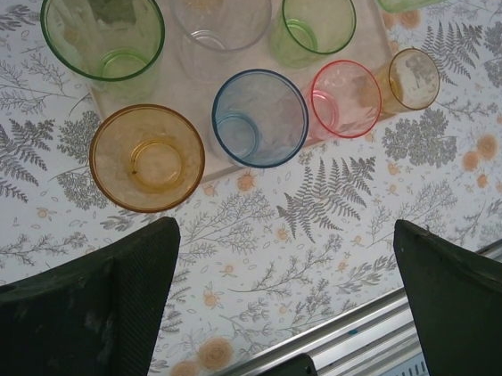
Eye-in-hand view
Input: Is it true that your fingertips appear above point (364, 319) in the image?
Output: yes
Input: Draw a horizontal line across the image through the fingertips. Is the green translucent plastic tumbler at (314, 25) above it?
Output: yes
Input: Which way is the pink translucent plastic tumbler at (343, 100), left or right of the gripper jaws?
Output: right
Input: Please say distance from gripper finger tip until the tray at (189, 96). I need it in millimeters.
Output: 305
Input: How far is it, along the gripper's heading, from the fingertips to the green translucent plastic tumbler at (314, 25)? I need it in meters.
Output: 0.356
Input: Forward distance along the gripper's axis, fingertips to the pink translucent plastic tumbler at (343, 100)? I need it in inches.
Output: 11.1
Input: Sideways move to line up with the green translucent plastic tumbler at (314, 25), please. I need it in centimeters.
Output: right by 3.5
